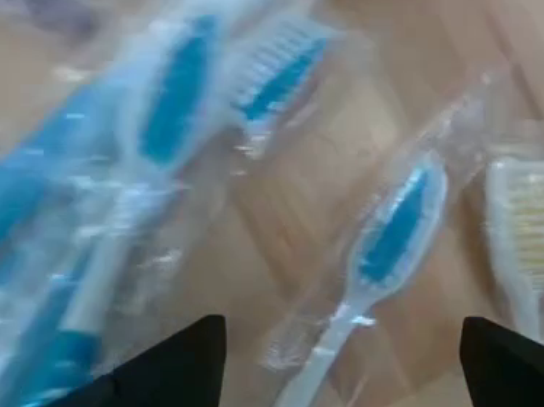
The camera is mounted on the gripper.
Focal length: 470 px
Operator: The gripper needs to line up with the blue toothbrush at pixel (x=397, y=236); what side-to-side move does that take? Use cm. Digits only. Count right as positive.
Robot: 1.3
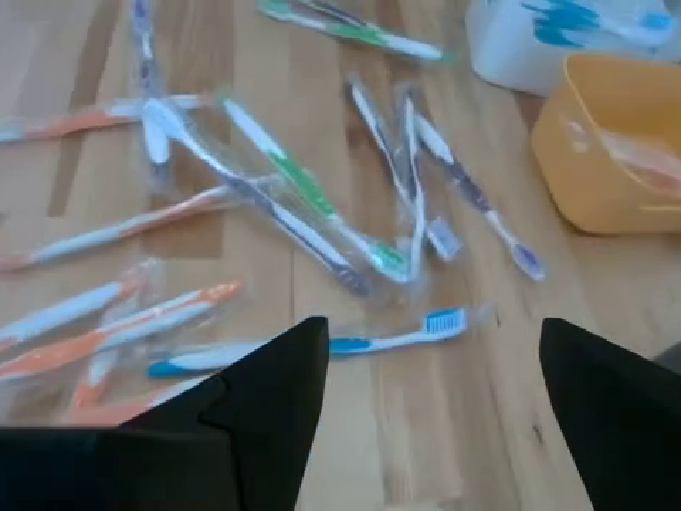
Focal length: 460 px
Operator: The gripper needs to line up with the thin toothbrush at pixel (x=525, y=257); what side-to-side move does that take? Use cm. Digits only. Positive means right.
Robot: 8.7
